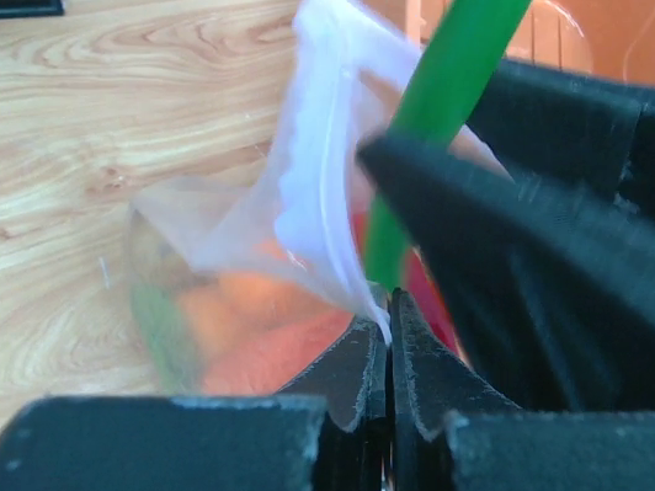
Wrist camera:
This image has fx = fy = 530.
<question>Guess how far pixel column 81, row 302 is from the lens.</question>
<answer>0.385 m</answer>
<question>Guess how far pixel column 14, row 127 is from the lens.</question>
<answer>0.393 m</answer>
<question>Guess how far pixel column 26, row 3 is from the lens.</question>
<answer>0.394 m</answer>
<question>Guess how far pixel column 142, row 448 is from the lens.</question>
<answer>0.034 m</answer>
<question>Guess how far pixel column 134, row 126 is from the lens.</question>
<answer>0.412 m</answer>
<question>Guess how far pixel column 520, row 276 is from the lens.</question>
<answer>0.096 m</answer>
